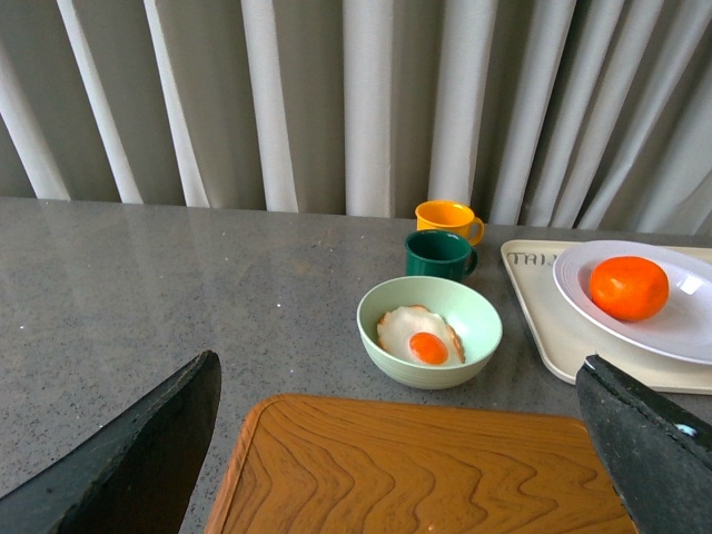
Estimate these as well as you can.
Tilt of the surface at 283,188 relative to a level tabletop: 80 deg
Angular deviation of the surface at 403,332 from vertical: 83 deg
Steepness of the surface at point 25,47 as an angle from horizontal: 85 deg
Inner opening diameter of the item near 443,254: 6.7 centimetres
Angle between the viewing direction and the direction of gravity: 59 deg
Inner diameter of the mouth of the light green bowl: 12.6 centimetres
